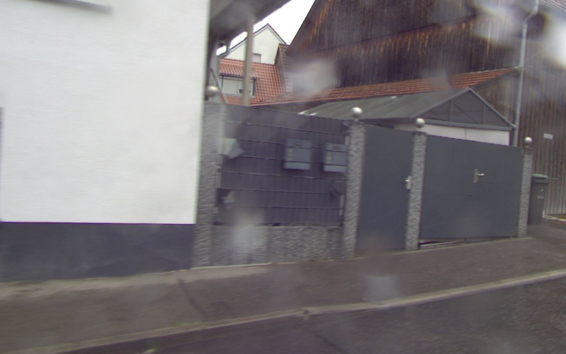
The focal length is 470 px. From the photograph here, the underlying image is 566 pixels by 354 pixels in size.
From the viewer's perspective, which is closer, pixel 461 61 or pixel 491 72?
pixel 491 72

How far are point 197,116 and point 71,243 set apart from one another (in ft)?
6.21

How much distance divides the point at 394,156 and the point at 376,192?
64 cm

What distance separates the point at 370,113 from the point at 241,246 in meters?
3.24

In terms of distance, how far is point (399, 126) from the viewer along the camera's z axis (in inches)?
305

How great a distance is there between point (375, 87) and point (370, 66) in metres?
1.86

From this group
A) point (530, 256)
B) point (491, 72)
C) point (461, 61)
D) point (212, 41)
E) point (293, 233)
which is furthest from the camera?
point (461, 61)

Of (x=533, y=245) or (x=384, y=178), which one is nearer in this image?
(x=384, y=178)

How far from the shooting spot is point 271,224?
6225mm

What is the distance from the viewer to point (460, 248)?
25.2 feet

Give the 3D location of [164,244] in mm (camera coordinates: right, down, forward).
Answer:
(-1344, 738, 5432)

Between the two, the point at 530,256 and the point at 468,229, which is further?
the point at 468,229

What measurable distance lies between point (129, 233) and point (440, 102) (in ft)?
17.9

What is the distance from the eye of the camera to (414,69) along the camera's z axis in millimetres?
13500

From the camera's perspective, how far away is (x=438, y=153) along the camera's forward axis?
25.6 ft

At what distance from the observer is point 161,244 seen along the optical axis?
213 inches

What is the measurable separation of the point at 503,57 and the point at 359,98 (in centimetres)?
360

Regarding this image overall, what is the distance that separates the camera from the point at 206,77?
5.54 meters

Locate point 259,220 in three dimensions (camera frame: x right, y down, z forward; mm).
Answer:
(-307, 542, 6181)

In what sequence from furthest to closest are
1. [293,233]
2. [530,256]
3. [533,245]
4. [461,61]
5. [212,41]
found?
[461,61], [533,245], [530,256], [293,233], [212,41]

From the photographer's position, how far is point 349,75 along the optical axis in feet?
51.8

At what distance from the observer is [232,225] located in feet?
19.6

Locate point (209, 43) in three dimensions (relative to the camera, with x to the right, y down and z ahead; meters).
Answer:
(-0.84, -1.47, 5.41)
